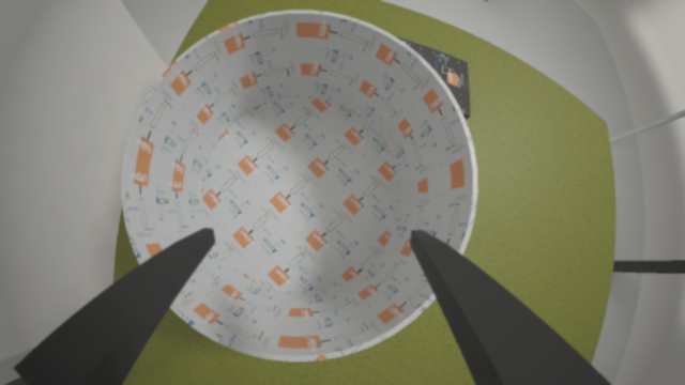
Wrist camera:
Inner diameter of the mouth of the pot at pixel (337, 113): 24.1 cm
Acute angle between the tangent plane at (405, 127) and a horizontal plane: 84°
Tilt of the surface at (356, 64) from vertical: 5°
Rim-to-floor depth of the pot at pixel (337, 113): 12.3 cm
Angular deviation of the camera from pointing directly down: 12°
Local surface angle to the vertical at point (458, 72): 90°
